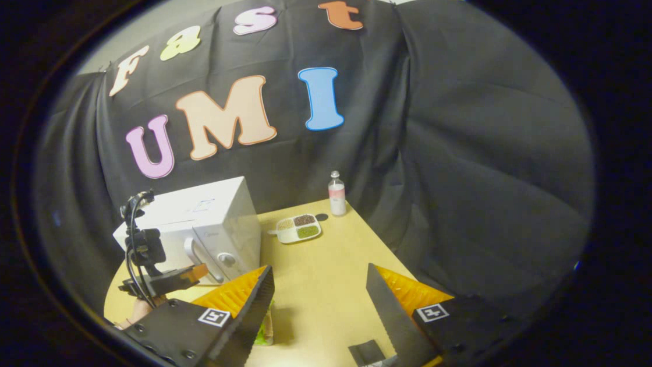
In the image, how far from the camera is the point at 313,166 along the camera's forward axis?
774mm

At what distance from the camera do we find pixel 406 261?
103.0cm

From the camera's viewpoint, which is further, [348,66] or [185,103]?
[348,66]

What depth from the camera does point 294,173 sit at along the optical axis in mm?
761

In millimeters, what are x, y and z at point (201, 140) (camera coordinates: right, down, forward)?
(-484, -197, 590)

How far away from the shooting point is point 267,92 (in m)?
0.596

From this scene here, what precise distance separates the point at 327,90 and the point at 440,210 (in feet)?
2.491

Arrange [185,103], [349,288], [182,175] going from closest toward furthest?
[349,288] → [185,103] → [182,175]

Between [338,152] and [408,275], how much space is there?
585mm

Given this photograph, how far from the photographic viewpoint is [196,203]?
16.82 inches

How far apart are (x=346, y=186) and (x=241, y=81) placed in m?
0.680

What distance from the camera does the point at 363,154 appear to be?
0.817 m

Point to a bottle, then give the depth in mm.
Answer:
(337,193), 680 mm

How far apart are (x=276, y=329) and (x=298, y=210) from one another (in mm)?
559

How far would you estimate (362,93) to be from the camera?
694 millimetres

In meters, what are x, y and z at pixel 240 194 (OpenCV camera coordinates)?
(-0.252, 0.035, 0.510)

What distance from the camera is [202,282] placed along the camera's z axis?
39.5cm

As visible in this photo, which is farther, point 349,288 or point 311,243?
point 311,243
